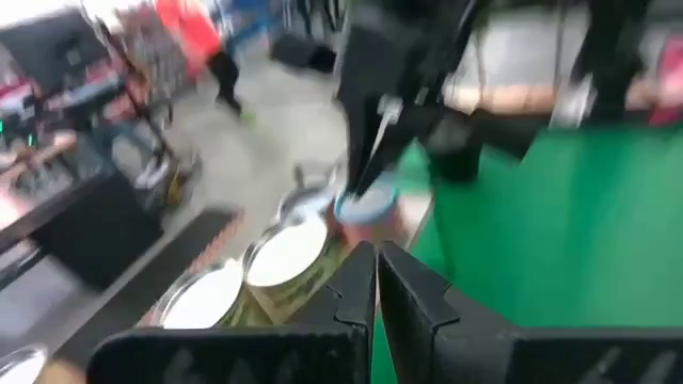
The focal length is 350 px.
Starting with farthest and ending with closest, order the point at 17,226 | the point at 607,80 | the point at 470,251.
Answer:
the point at 17,226 > the point at 607,80 > the point at 470,251

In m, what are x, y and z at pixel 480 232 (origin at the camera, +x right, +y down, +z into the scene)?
(0.210, 0.056, 0.532)

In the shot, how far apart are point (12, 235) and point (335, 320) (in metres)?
2.70

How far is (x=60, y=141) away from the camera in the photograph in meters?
2.28

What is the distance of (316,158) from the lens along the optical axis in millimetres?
2791

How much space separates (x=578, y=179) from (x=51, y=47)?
3.35 metres

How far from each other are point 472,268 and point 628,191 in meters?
0.27

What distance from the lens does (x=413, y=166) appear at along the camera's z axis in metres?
0.72

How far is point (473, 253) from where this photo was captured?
50.4 centimetres

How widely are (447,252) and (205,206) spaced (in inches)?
101.14

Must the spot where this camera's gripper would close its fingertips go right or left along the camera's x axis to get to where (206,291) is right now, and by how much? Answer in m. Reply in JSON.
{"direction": "left", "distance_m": 0.109}

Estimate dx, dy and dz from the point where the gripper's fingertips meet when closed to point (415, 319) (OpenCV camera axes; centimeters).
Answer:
(0.3, 0.5, -4.4)

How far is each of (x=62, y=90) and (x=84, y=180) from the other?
81.4cm

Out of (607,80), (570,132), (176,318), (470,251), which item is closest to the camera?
(176,318)

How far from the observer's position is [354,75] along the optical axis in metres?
0.20

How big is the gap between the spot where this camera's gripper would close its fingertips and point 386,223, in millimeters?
215

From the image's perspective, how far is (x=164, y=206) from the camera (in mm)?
2897

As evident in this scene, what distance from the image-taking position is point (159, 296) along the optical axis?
197.1 centimetres

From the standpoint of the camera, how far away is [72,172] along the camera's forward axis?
246.8 centimetres

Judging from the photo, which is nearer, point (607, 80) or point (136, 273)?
point (607, 80)

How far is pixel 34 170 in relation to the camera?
216.6 cm

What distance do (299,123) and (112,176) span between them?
173.3cm

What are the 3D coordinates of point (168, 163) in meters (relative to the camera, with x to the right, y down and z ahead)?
(-1.658, -0.298, 3.229)

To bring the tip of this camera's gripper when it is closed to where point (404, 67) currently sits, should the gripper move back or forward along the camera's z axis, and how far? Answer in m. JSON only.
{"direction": "forward", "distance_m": 0.070}

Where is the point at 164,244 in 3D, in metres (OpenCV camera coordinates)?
(-1.270, 0.349, 2.429)

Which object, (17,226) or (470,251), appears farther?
(17,226)
